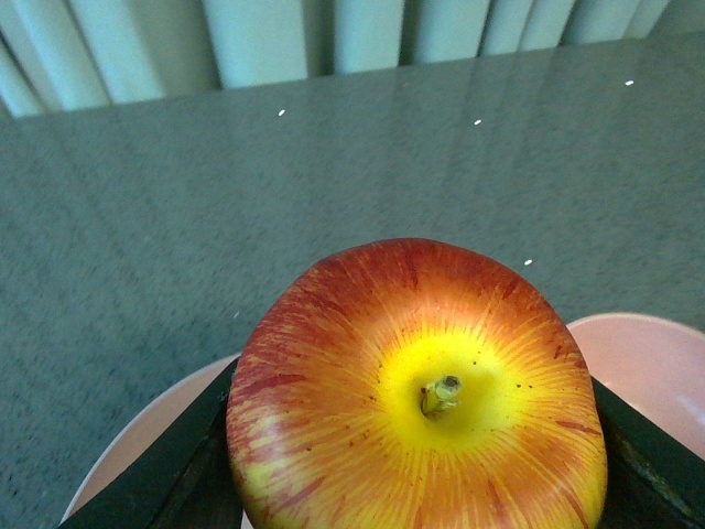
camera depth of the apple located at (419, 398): 73 millimeters
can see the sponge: false
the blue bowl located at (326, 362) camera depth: no blue bowl visible
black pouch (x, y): not in the image
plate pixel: (650, 365)
